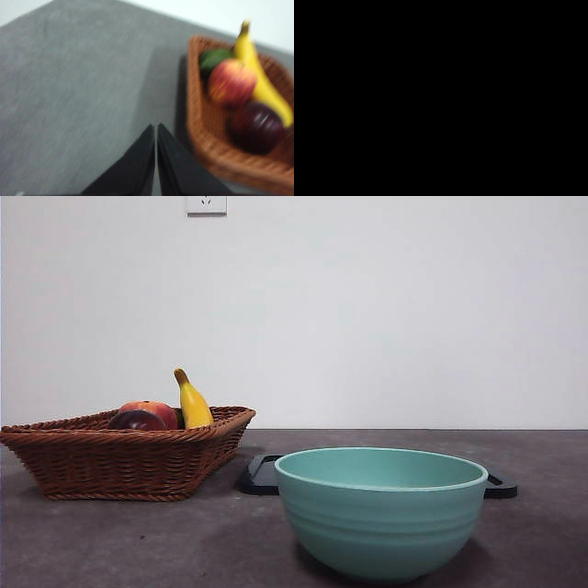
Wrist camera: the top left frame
gap fingertips the brown wicker basket at x=213, y=153: 0.12 m
closer object to fingertips the green fruit at x=214, y=59 vs the plum at x=257, y=127: the plum
jaw tip to the red-orange fruit at x=231, y=83 distance: 0.24 m
